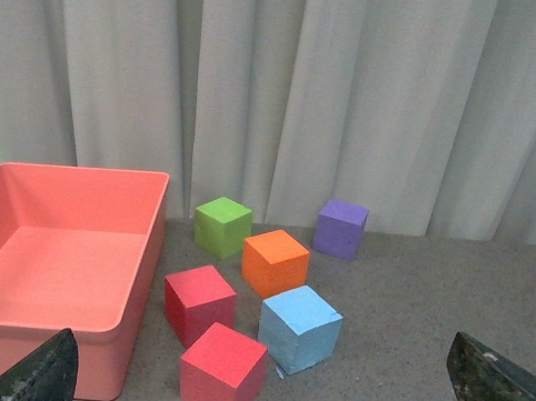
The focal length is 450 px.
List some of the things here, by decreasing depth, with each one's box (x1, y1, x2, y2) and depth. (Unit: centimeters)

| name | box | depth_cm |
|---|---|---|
| purple cube | [312, 199, 369, 261] | 63.7 |
| green cube | [195, 197, 252, 259] | 60.9 |
| orange cube | [242, 230, 309, 299] | 53.1 |
| pink cube | [165, 265, 237, 348] | 46.5 |
| light blue cube | [258, 285, 343, 374] | 43.6 |

